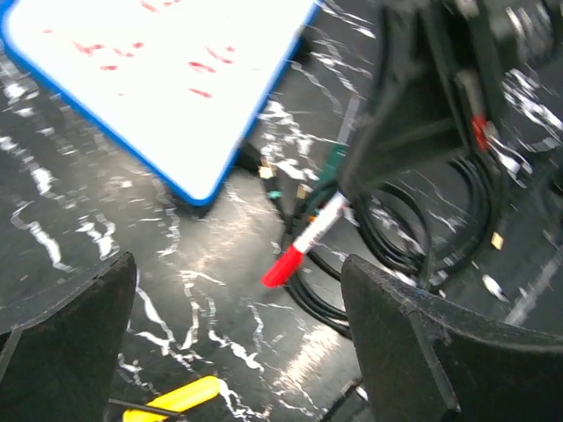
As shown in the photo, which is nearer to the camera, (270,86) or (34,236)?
(34,236)

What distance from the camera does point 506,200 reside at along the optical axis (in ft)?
1.373

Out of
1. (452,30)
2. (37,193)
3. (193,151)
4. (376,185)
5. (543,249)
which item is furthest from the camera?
(543,249)

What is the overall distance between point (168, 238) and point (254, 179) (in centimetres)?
10.4

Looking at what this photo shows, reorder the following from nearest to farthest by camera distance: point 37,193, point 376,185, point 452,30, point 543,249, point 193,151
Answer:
point 452,30
point 376,185
point 193,151
point 37,193
point 543,249

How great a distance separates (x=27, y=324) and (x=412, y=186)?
388 millimetres

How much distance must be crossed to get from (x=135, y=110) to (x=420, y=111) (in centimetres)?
19.2

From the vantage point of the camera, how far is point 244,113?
36.7 centimetres

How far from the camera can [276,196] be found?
0.375m

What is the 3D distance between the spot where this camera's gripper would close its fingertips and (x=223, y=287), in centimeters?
21.5

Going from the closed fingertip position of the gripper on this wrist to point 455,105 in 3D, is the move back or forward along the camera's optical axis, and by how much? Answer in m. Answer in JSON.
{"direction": "forward", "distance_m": 0.084}

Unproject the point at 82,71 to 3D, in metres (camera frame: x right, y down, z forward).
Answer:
(-0.127, -0.089, 0.230)

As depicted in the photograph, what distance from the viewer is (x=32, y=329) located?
71 millimetres

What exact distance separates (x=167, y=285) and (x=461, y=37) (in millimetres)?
292

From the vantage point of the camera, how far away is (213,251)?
14.20 inches

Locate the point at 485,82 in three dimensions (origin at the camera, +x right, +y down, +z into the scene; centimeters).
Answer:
(11.1, -7.1, 22.0)

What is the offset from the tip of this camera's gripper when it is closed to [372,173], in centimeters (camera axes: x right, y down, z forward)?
(7.8, -4.4, 11.4)

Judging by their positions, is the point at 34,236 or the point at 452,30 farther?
the point at 34,236

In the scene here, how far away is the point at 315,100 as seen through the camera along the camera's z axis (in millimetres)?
422

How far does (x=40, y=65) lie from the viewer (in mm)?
210

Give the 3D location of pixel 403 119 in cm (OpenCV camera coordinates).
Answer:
(7.5, -5.7, 24.3)

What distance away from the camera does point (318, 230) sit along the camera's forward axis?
28.5 cm

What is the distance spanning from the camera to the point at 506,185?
42.5 cm

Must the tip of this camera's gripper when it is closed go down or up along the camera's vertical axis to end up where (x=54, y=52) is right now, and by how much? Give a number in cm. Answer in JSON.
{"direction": "up", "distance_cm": 11.5}

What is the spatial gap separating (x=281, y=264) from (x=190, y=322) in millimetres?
110

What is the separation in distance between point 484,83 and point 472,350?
0.196 meters
